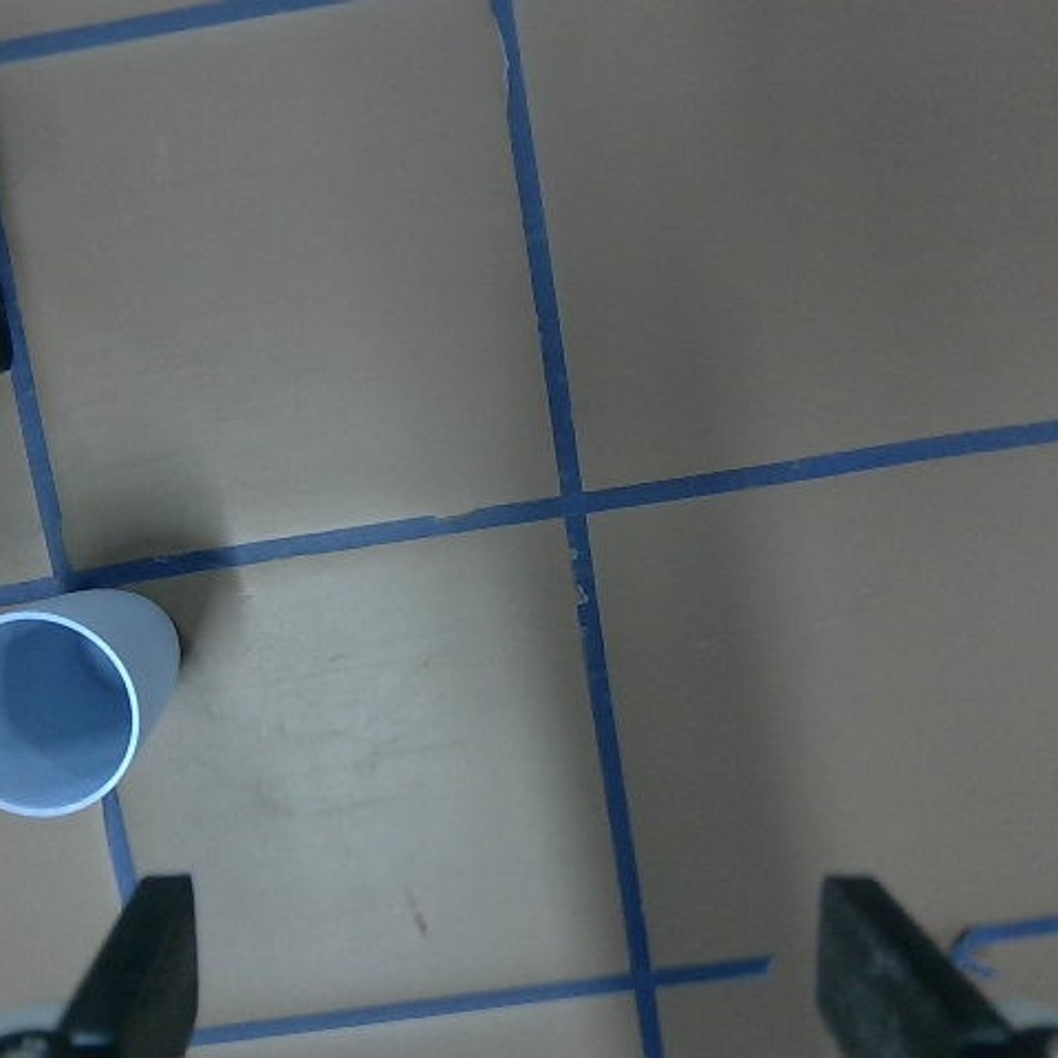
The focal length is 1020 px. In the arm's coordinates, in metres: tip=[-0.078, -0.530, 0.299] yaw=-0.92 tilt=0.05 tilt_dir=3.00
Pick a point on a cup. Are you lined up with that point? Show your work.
Cup: at (54, 688)
Spot straight below the gripper: (472, 559)
Offset right in the image: about -0.191 m
Offset up in the image: about -0.056 m
Image right, in the arm's axes = (cos(yaw), sin(yaw)) = (cos(-0.92), sin(-0.92)) = (0.606, -0.796)
Image up, in the arm's axes = (-sin(yaw), cos(yaw)) = (0.796, 0.606)
Move = offset right * image right + offset up * image up = -0.191 * (0.606, -0.796) + (-0.056) * (0.796, 0.606) = (-0.160, 0.118) m
New position = tip + move = (-0.078, -0.530) + (-0.160, 0.118) = (-0.238, -0.412) m
Distance to move = sqrt((-0.160)^2 + 0.118^2) = 0.199 m
Lined up (within 0.02 m)? 0.199 >= 0.02, so no
